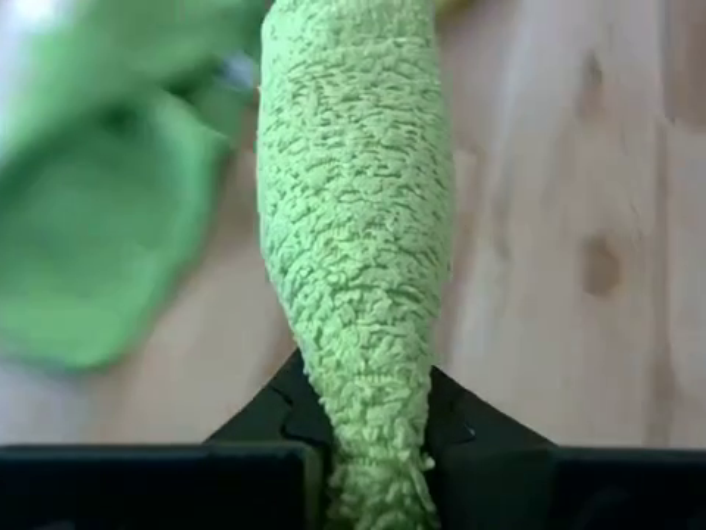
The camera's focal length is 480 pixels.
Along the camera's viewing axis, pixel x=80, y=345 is 22.2 centimetres out.
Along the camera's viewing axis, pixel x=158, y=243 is 24.2 centimetres out.
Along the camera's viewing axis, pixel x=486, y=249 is 24.7 centimetres out.
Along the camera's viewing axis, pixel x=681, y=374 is 22.2 centimetres out.
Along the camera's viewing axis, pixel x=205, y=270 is 24.0 centimetres out.
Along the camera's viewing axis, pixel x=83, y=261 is 23.8 centimetres out.
